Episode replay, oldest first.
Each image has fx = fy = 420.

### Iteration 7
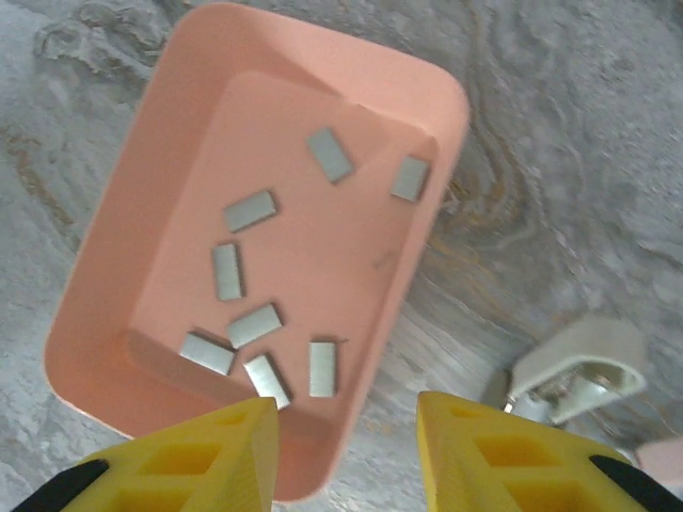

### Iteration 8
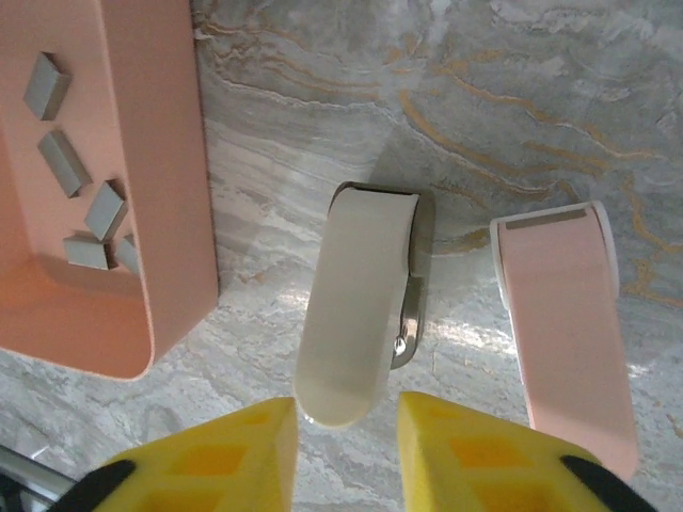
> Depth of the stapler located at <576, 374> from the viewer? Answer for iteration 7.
The depth is 14 cm.
